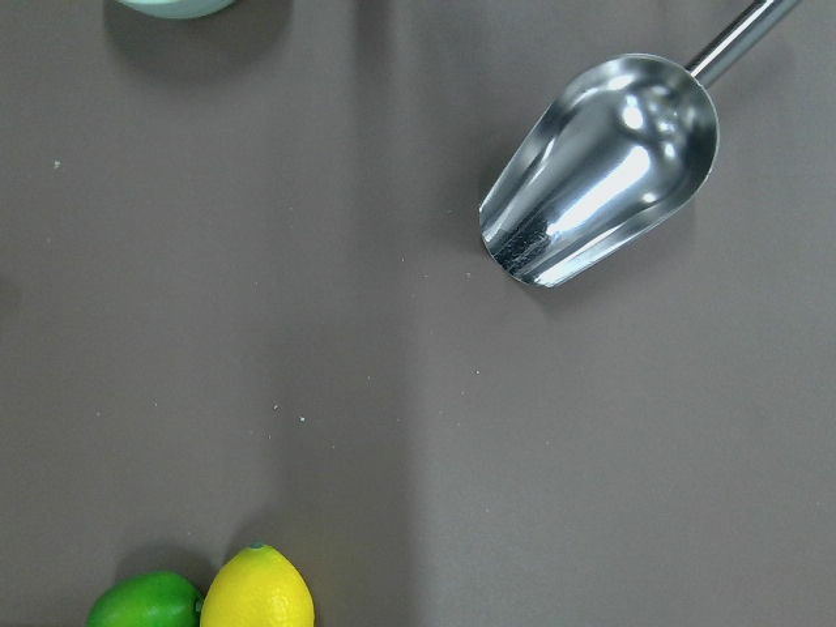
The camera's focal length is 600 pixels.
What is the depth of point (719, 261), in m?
0.380
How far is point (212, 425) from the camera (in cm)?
40.3
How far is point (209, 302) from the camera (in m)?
0.407
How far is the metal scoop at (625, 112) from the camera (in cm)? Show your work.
Physical size ≈ 9.5 cm
Edges: (582, 73), (703, 181)
Size in the image = √((703 − 582)² + (181 − 73)²) = 162 px
Depth = focal length × physical size ÷ size in the image = 600 × 9.5 ÷ 162 = 35.2 cm
